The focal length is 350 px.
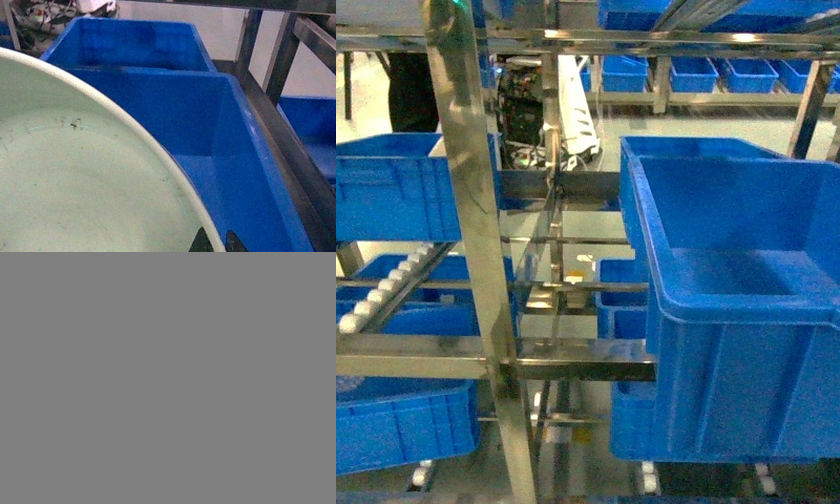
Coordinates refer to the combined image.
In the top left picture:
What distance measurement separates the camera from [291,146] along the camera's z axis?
717 millimetres

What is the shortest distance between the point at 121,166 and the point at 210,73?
1.785 ft

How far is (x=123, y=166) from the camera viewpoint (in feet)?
0.320

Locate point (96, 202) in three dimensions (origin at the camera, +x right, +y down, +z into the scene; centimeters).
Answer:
(-2.2, 2.4, 10.9)

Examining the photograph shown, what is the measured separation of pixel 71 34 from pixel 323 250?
728 millimetres

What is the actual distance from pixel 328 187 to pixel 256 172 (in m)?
0.221

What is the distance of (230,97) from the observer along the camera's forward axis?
573 mm

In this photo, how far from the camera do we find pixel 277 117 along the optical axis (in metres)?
0.807

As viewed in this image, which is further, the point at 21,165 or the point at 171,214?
the point at 21,165

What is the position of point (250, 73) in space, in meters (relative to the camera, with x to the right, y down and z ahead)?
(0.233, -0.146, 0.991)

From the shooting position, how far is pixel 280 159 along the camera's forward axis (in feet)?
2.380

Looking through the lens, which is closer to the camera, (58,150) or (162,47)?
(58,150)

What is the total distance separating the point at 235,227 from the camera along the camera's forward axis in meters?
0.489

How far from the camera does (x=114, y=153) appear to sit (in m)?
0.097

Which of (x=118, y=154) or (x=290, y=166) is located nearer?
(x=118, y=154)

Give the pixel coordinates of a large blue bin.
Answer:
(194, 127)

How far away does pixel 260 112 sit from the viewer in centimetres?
89.0

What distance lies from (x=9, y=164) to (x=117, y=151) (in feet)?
0.135

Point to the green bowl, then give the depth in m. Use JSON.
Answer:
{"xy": [46, 223], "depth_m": 0.116}
